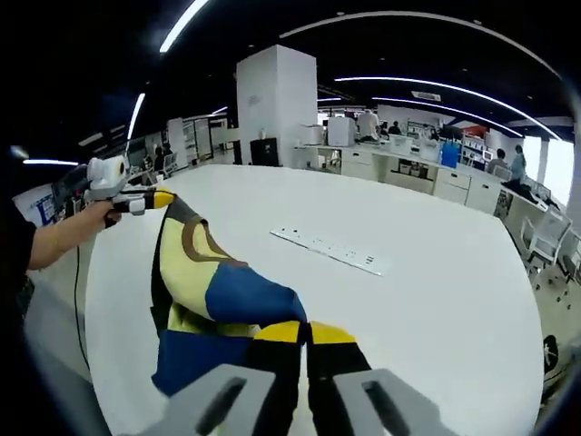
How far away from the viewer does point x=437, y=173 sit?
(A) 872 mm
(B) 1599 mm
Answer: B
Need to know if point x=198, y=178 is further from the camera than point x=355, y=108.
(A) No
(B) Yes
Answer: A
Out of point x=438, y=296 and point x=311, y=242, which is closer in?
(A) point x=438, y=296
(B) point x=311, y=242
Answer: A
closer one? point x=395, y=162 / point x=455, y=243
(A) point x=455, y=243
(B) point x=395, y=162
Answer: A
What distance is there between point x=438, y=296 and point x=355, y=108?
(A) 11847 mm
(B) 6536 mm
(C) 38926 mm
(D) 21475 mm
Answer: B
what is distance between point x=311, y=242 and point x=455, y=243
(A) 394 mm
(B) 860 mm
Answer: A
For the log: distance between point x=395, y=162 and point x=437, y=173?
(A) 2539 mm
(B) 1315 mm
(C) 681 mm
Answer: A
